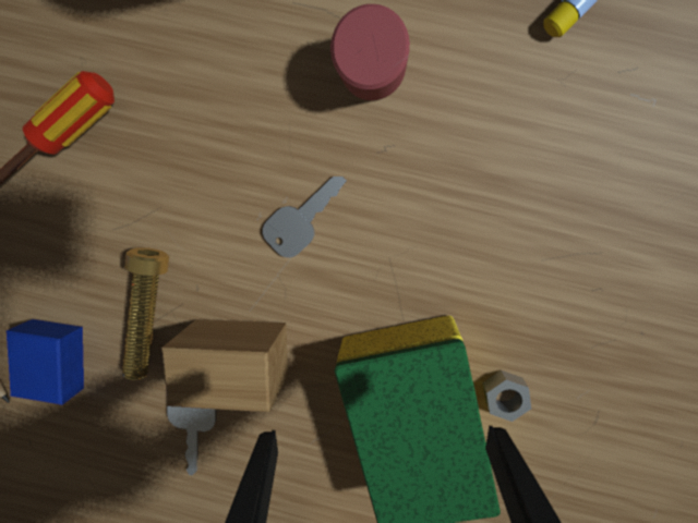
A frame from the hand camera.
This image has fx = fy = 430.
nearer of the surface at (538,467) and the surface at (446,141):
the surface at (446,141)
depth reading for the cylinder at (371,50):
16 cm
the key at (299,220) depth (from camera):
20 cm
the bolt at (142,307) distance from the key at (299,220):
9 cm
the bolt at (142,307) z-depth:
21 cm
